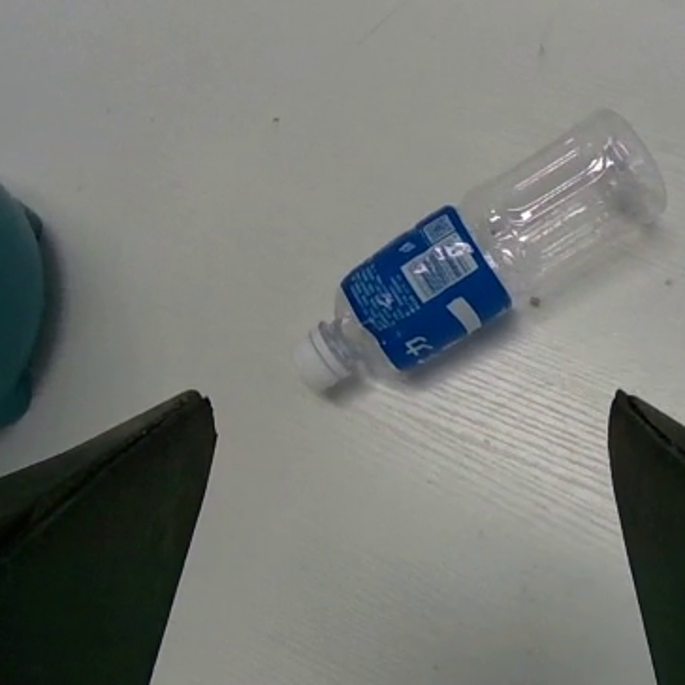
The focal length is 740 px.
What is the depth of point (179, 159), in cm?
48.0
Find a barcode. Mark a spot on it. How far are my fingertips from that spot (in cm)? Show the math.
Where the fingertips would meet: at (409, 411), depth ≈ 14.9 cm
Barcode: at (446, 262), depth ≈ 36.2 cm
Ahead = object depth - fingertip depth = 36.2 - 14.9 = 21.3 cm
Right of the fingertips ≈ 0.9 cm
Down from the fingertips ≈ -4.9 cm
Straight-line distance = sqrt(ahead^2 + right^2 + down^2) = sqrt(21.3^2 + 0.9^2 + (-4.9)^2) = 21.9 cm
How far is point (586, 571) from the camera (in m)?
0.370
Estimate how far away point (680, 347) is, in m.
0.393
